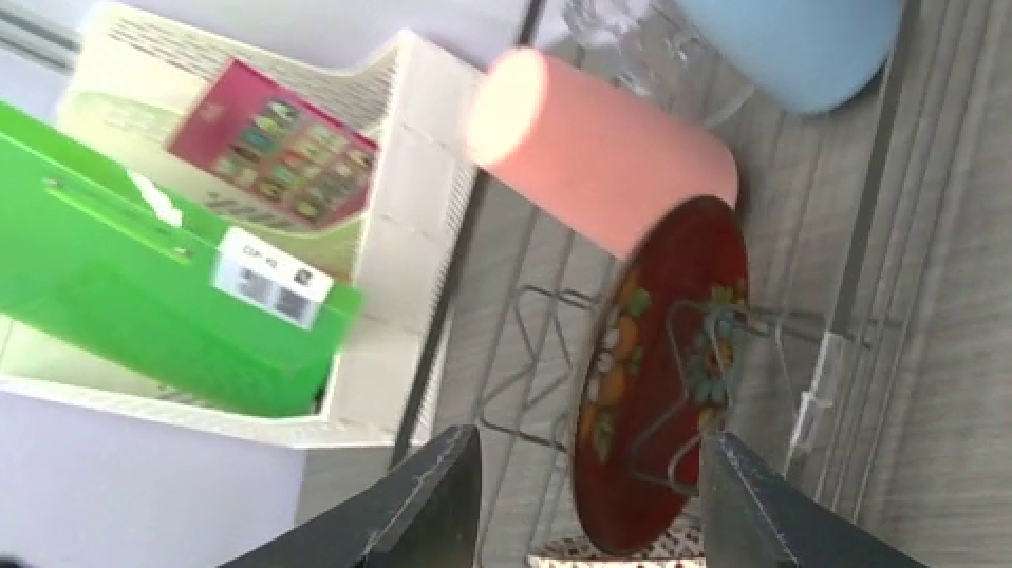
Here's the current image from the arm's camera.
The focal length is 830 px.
### To keep a napkin apart from the cup, which side of the photo, right or left, should it be placed on?
Left

### In normalised coordinates running from -1 at the left edge to +1 at the right edge, is the cup's horizontal coordinate positive or negative?
Positive

